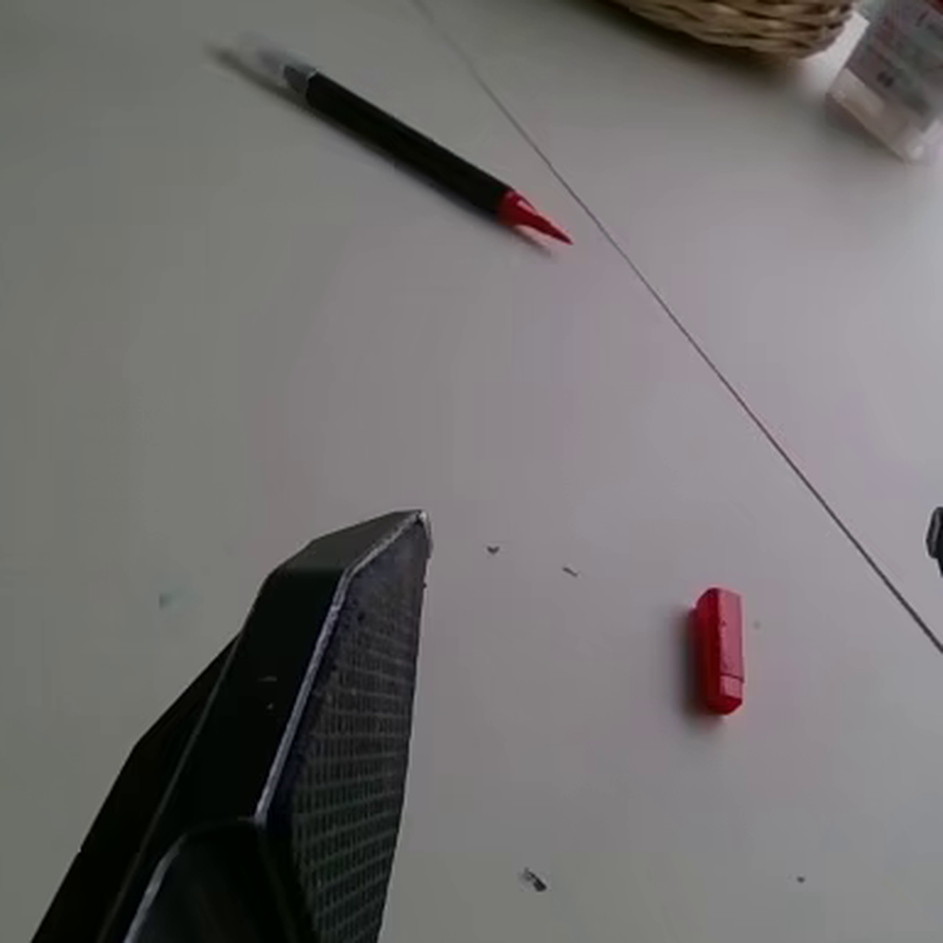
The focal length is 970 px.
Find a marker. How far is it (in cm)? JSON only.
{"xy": [319, 94], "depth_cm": 30.6}
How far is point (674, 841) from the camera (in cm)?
18.9
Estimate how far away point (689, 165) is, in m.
0.382
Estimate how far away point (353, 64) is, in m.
0.337
